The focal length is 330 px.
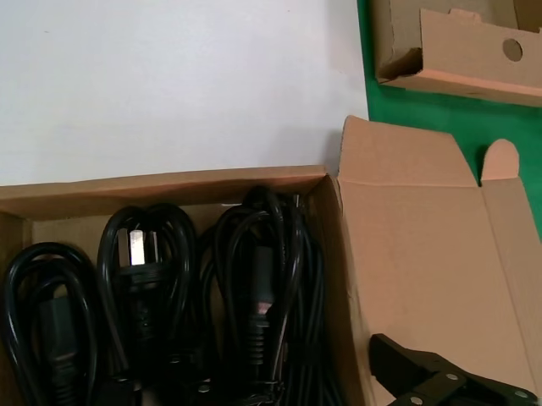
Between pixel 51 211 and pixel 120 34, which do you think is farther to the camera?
pixel 120 34

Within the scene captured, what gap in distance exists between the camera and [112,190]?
0.17m

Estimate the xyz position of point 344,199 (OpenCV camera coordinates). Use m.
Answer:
(0.042, -0.004, 0.197)

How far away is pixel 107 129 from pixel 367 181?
0.584 feet

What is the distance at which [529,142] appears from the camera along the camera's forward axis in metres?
0.32

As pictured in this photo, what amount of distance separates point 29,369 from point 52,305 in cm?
3.0

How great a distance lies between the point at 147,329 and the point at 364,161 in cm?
16.4

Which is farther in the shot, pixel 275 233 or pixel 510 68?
pixel 510 68

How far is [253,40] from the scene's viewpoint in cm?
26.4

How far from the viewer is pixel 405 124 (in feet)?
0.94

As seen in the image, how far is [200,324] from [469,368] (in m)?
0.19

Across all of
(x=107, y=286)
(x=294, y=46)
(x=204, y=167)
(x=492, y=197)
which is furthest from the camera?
(x=492, y=197)

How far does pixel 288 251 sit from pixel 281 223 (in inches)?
0.62

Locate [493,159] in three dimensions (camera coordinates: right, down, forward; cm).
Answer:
(19.9, -4.1, 29.6)

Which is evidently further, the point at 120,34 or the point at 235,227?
the point at 120,34

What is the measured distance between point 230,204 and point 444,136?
191 mm

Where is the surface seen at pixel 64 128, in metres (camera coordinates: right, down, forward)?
(-0.138, -0.051, 0.217)

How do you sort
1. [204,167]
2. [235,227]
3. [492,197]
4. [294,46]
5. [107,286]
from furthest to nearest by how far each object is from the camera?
1. [492,197]
2. [294,46]
3. [204,167]
4. [235,227]
5. [107,286]

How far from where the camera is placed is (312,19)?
281 millimetres

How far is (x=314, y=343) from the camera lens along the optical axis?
7.11 inches

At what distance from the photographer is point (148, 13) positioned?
249mm

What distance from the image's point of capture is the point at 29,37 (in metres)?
0.22

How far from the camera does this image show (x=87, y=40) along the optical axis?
233mm
